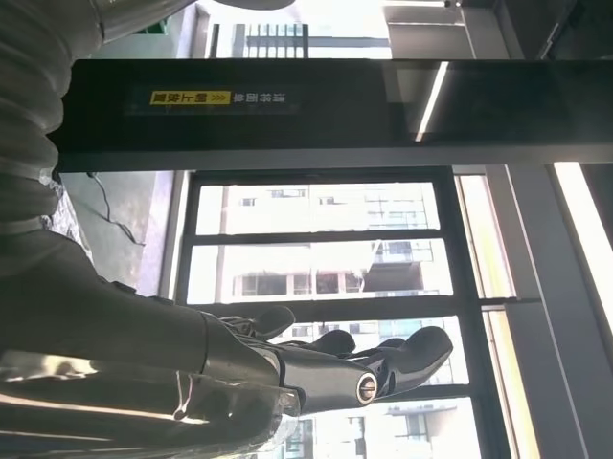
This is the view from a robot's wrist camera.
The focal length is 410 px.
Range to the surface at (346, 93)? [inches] 20.1 inches.
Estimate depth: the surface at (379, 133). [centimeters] 48.5 centimeters.
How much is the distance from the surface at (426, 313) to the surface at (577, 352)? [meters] 1.072 meters.
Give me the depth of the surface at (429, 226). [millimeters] 3491 millimeters.
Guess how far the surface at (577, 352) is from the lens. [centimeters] 272.4 centimeters.
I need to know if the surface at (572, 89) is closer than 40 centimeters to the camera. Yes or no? No.
